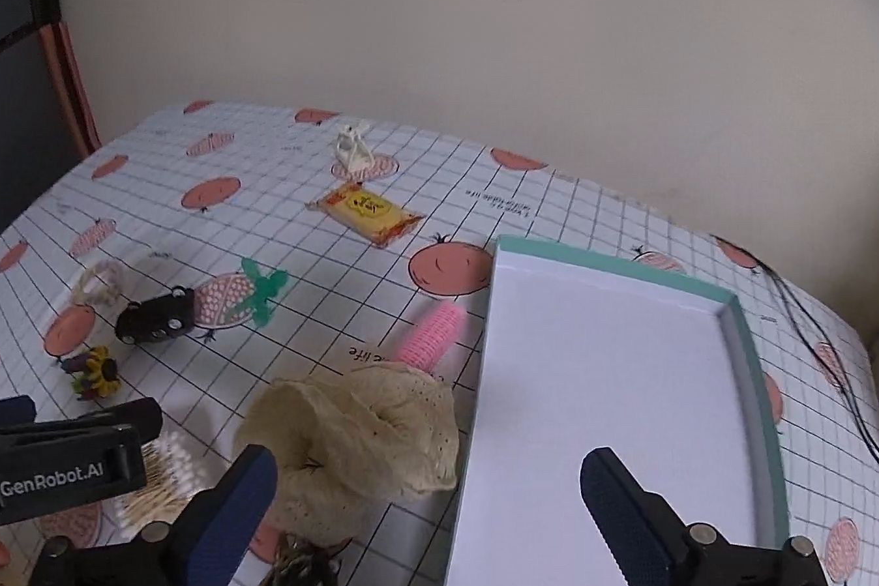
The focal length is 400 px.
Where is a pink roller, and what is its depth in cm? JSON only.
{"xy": [433, 335], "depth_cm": 25.1}
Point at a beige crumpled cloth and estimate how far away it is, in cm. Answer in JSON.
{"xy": [352, 450], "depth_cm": 17.3}
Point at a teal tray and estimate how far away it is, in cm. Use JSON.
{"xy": [625, 408], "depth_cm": 24.7}
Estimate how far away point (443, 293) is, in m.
0.30
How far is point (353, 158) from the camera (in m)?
0.40
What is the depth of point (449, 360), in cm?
27.0
